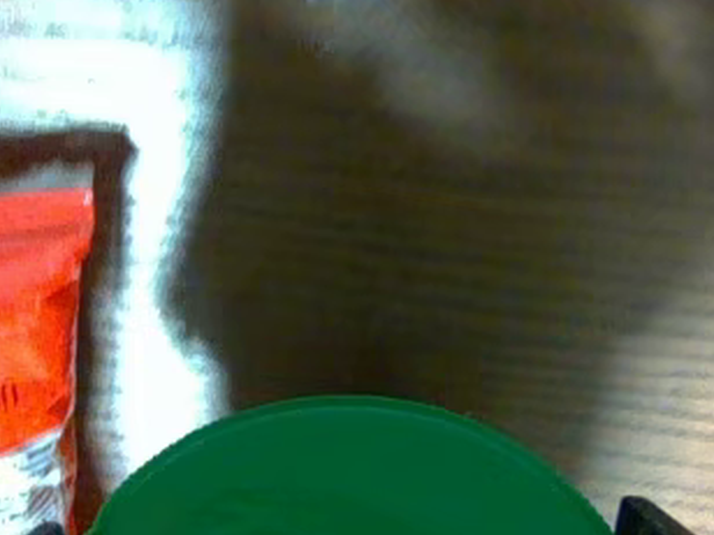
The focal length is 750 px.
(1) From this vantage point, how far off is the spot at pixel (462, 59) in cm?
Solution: about 8.7 cm
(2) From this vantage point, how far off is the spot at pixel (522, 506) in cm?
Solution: about 7.1 cm
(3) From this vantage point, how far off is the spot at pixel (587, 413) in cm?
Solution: about 11.5 cm
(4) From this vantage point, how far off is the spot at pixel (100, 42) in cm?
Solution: about 8.8 cm
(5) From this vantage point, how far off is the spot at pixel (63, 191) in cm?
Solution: about 9.0 cm
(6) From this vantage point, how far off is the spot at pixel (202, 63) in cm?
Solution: about 8.9 cm
